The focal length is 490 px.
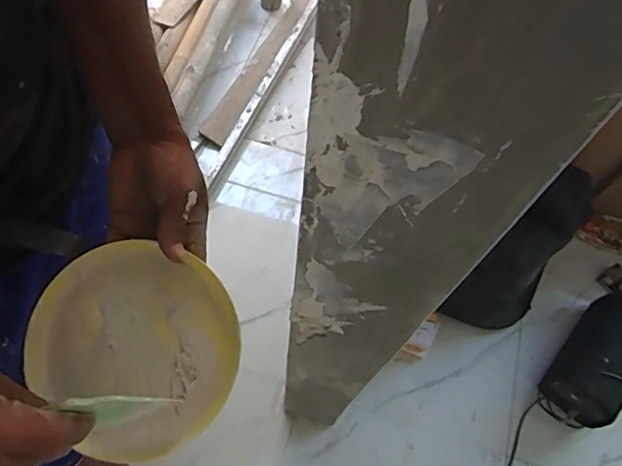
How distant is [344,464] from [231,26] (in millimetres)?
1440

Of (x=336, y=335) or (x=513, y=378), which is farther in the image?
(x=513, y=378)

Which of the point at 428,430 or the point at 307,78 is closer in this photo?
the point at 428,430

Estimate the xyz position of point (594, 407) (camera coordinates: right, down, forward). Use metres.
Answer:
(0.653, 0.402, 1.143)

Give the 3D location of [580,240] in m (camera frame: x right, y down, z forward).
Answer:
(0.767, 0.020, 1.416)

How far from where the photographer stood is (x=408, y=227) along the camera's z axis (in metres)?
0.305

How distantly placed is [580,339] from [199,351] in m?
1.112

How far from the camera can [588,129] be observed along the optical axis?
0.682 ft

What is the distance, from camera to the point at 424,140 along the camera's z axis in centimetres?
23.4

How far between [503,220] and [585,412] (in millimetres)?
1116

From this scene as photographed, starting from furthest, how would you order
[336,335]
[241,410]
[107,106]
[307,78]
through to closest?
1. [307,78]
2. [241,410]
3. [336,335]
4. [107,106]

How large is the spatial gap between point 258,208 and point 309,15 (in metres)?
0.738

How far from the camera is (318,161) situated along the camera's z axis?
0.266 meters

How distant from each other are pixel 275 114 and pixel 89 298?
1208mm

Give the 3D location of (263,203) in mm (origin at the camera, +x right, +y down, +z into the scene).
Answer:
(-136, -84, 1404)

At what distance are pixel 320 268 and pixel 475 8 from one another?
0.250 m

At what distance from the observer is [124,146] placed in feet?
1.346

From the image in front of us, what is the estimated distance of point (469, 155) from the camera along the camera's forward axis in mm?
237

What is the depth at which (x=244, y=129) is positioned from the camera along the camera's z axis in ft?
4.810

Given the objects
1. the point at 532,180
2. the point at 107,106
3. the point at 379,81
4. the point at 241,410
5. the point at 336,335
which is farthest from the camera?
the point at 241,410

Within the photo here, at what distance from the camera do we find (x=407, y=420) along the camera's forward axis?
1.185 m

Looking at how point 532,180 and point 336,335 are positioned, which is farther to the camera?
point 336,335

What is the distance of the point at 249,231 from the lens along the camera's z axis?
135.1cm
